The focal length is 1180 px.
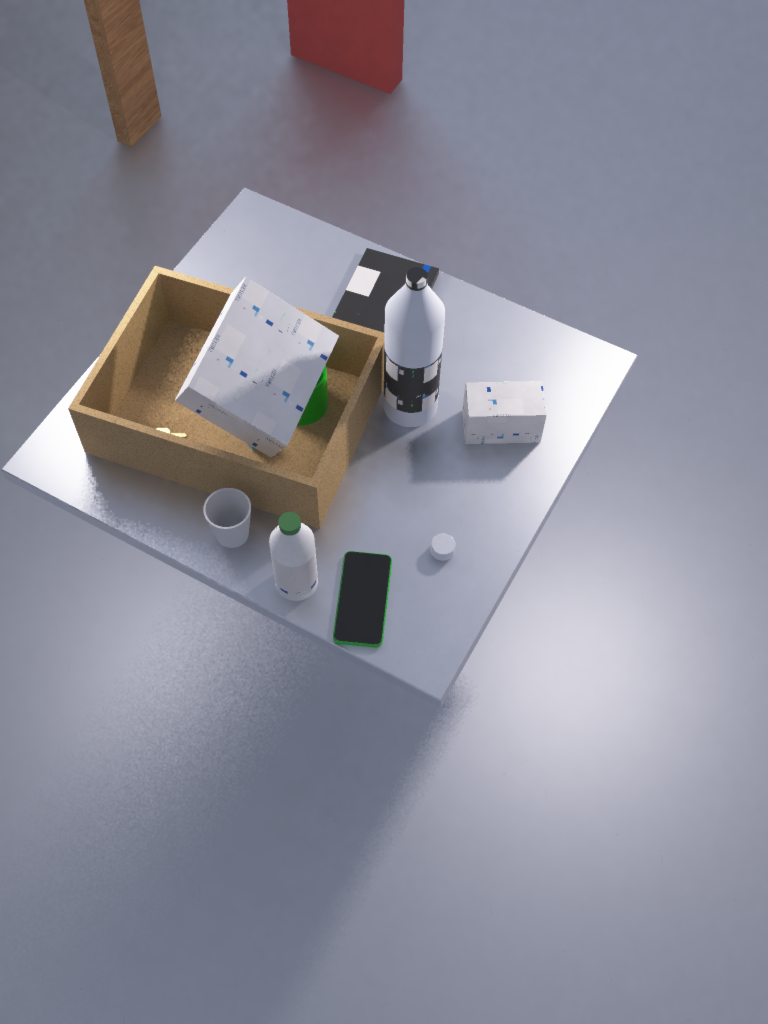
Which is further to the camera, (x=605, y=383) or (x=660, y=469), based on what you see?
(x=660, y=469)

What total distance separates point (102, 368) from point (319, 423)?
0.348 m

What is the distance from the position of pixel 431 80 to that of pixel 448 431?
1896 mm

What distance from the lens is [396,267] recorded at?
2.042 m

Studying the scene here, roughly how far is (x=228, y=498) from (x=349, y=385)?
30.9 centimetres

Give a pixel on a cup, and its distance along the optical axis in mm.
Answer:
(228, 514), 1784 mm

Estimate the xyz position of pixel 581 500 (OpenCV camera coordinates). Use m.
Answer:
(0.454, -0.026, 2.702)

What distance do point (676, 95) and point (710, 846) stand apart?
7.090 ft

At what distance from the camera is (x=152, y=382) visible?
75.85 inches

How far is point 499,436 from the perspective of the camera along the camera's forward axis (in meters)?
1.859

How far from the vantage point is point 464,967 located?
2188 millimetres

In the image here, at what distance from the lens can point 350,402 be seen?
176.7 cm

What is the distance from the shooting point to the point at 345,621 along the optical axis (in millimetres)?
1708

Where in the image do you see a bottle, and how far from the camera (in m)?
(293, 558), 1.622 m

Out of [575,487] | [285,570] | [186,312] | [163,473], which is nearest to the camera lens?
[285,570]

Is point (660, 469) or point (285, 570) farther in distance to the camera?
point (660, 469)

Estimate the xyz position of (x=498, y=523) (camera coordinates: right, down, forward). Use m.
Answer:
(0.175, 0.018, 1.802)

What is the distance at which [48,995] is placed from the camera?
2.156m

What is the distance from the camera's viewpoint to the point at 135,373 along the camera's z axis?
1.926 m
